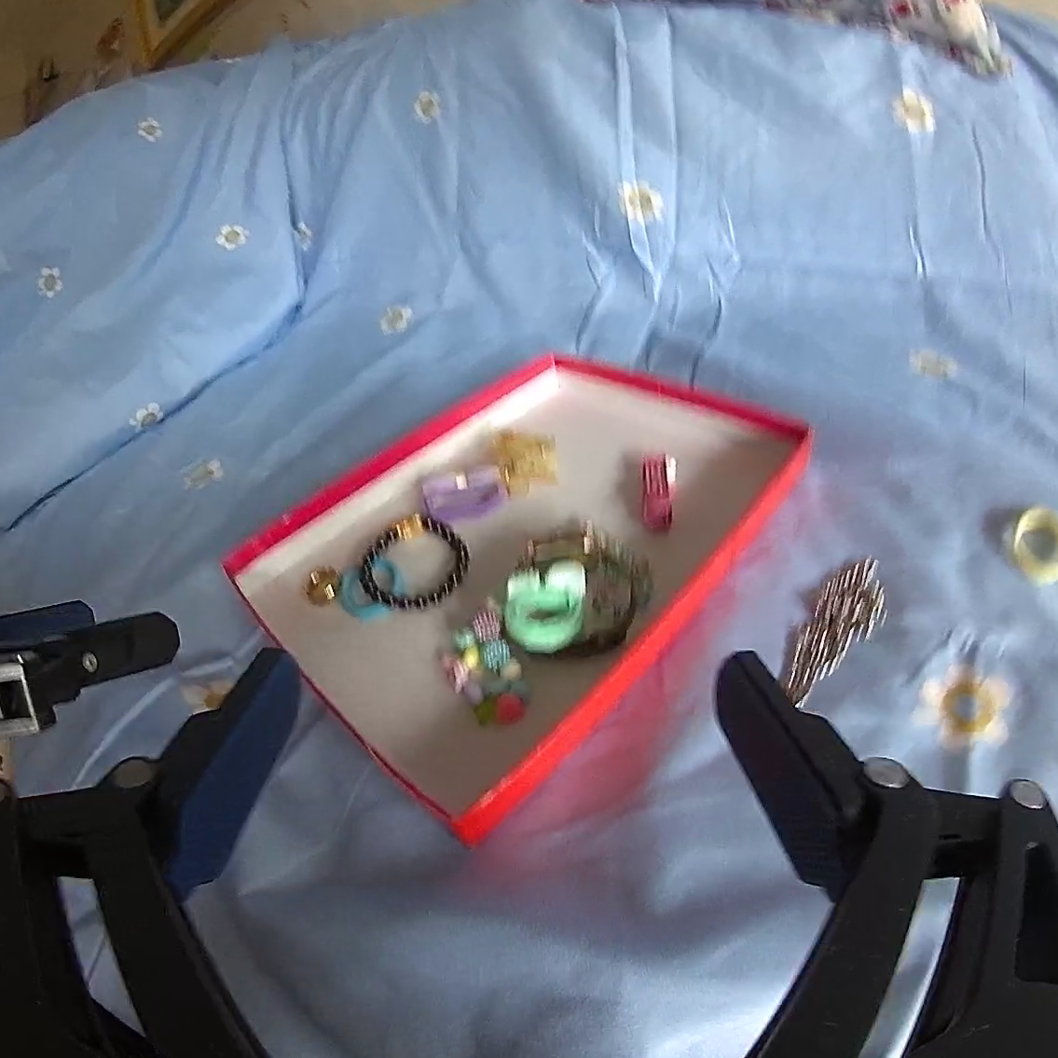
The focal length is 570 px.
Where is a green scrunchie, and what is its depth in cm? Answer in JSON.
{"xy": [545, 603], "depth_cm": 24.4}
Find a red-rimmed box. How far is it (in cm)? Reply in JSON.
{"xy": [742, 456], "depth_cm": 33.3}
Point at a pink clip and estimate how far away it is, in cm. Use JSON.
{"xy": [659, 468], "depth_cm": 32.7}
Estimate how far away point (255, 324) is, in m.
0.760
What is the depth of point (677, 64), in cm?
47.5
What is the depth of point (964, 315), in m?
0.361
